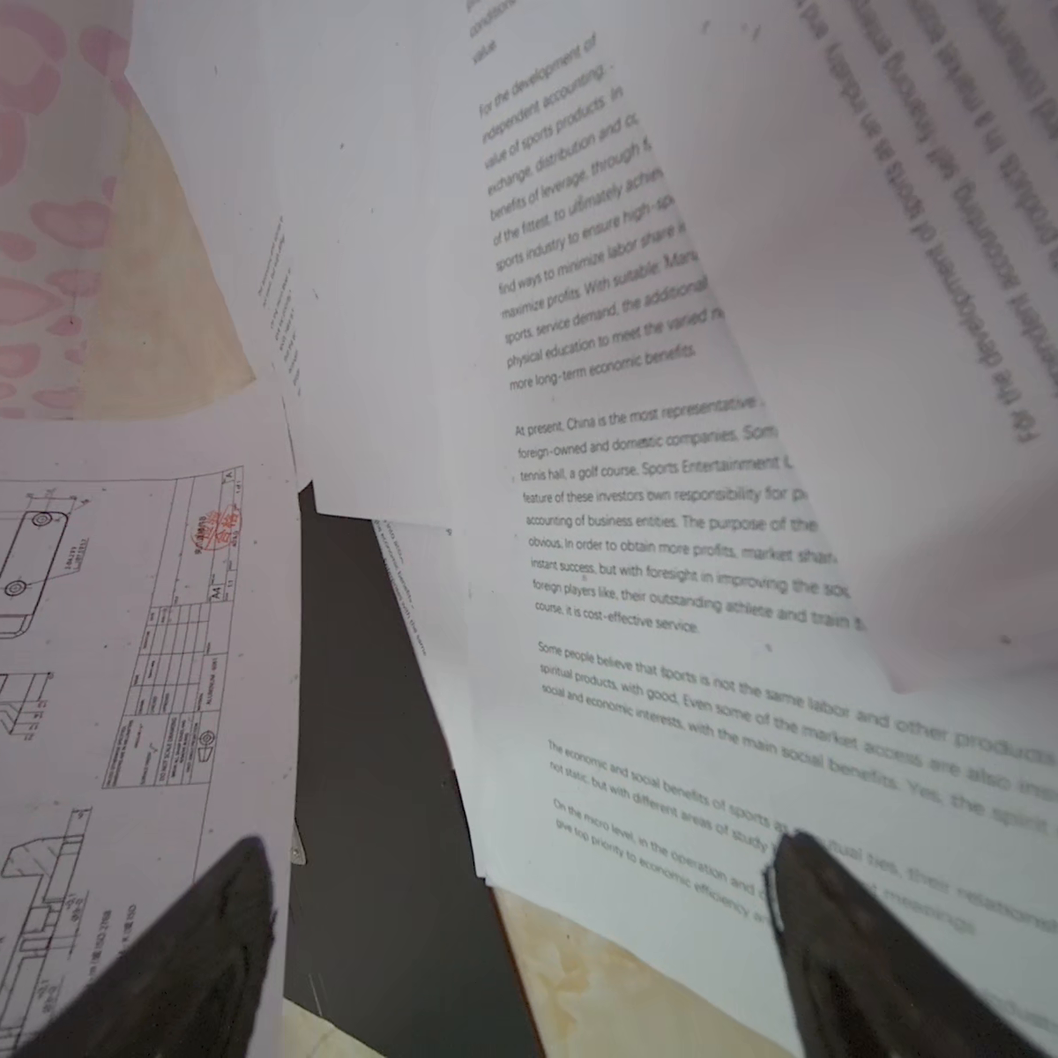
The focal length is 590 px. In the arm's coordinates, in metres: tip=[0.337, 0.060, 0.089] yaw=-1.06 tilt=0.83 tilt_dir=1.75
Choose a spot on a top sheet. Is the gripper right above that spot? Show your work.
Top sheet: pixel (1027, 218)
Going straight down, the gripper lands at: (735, 698)
Error right in the image ~ 0.042 m
Error up in the image ~ 0.096 m
Image right, in the arm's axes = (cos(yaw), sin(yaw)) = (cos(-1.06), sin(-1.06)) = (0.489, -0.872)
Image up, in the arm's axes = (-sin(yaw), cos(yaw)) = (0.872, 0.489)
Move = error right * image right + error up * image up = 0.042 * (0.489, -0.872) + 0.096 * (0.872, 0.489) = (0.104, 0.010) m
New position = tip + move = (0.337, 0.060) + (0.104, 0.010) = (0.441, 0.070) m
Length of the move = sqrt(0.104**2 + 0.010**2) = 0.104 m
Lined up (within 0.02 m)? 0.104 >= 0.02, so no
